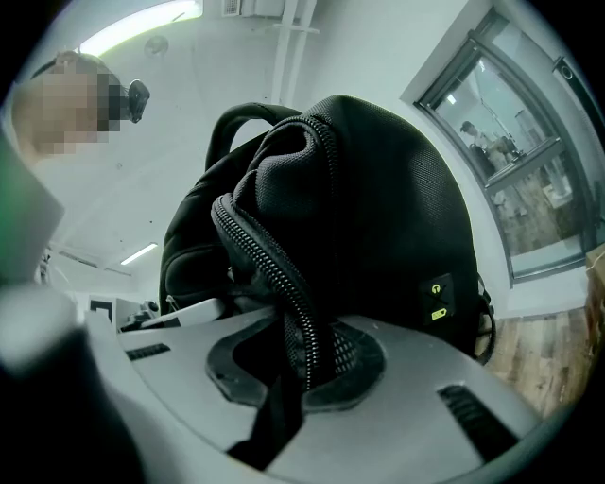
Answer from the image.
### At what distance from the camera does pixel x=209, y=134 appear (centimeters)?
Close to 158.3cm.

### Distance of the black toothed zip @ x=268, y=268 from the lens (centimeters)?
Approximately 8.8cm.

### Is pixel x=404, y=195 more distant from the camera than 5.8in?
No.

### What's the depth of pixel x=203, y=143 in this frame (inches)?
63.7in.

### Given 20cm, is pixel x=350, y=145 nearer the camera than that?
Yes.

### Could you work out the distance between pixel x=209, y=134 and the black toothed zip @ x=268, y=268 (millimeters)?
It's about 2533mm.

